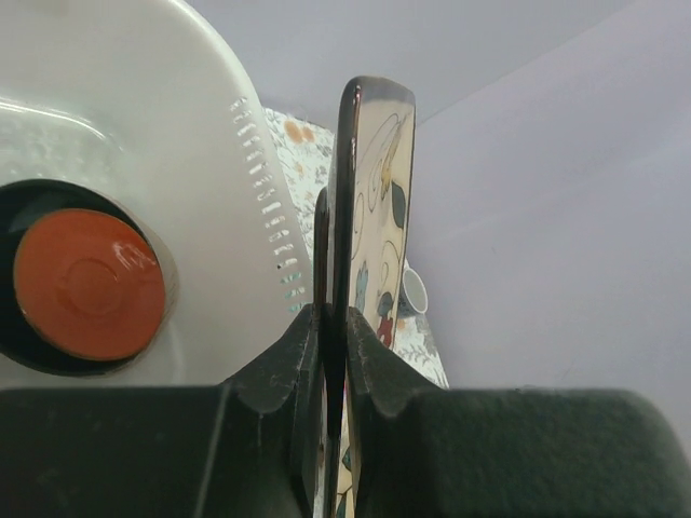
Tell me which of the red saucer at (89, 283) and the bin at (162, 130) sits nearer to the lens. Format: JSON
Answer: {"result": "red saucer"}
Using depth, how far is the plate at (367, 194) from the bin at (162, 130) in cm? Format: JSON
Answer: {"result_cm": 29.6}
How far is the red saucer at (89, 283) located from the surface at (133, 254) in cm? Format: JSON
Answer: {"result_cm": 4.5}
I need to know if the surface at (133, 254) is closer than 50 centimetres to the camera. Format: JSON
Answer: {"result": true}
How far apart, point to point, are the surface at (55, 37) and the surface at (570, 232) in cm? Format: JSON
Answer: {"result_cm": 73.4}
How far back is the surface at (464, 56) relative to the plate at (367, 194), as seen by the camera in cm? Format: JSON
Answer: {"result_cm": 53.0}
